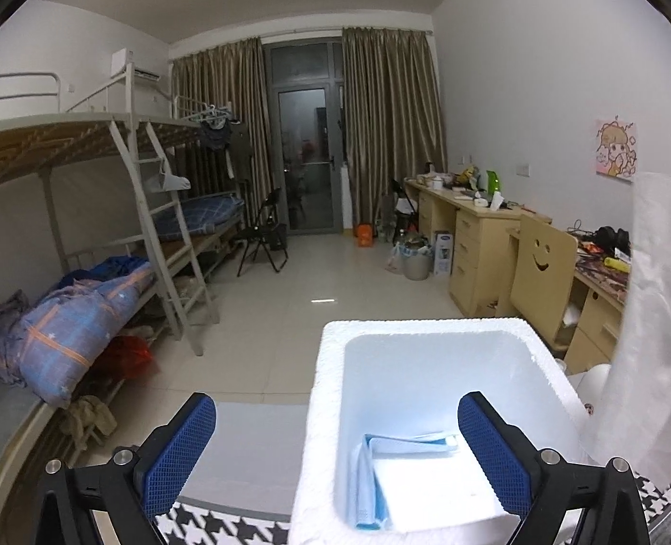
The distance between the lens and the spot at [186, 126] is 2.00 metres.
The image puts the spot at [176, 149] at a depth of 3.16 metres.
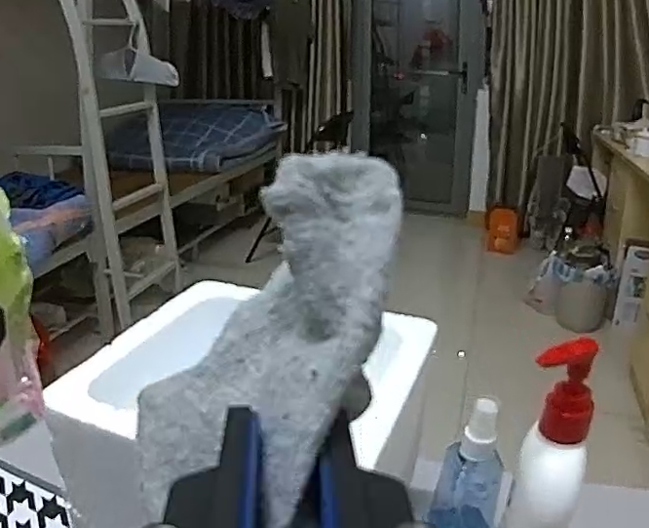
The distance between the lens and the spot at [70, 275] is 2.43 metres.
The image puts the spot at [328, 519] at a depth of 0.09 metres.
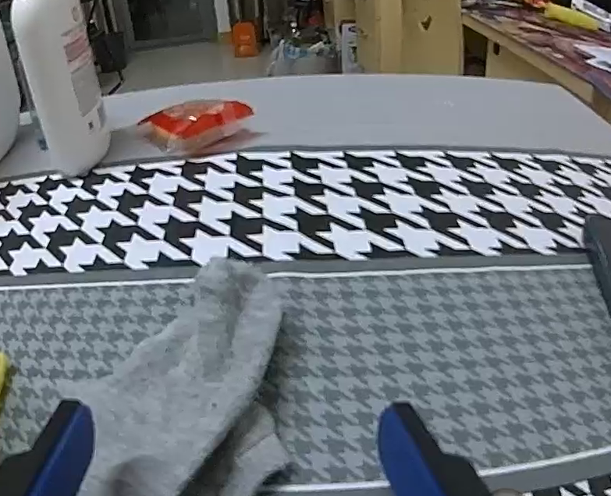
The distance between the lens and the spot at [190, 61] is 3.17 metres.
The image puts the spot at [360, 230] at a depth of 0.25 metres.
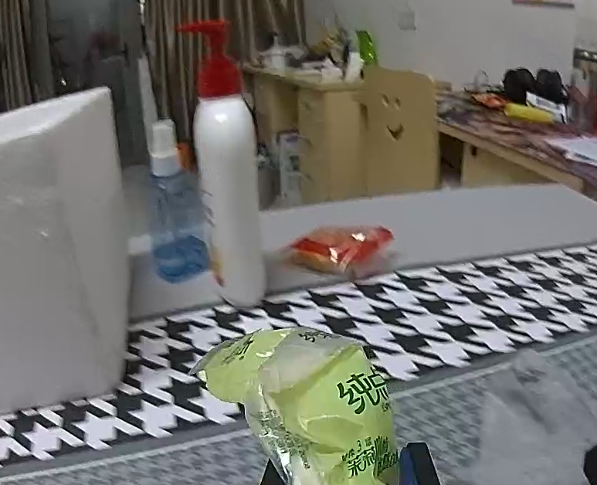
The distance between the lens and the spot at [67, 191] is 0.21 metres.
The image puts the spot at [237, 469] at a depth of 0.21 metres.
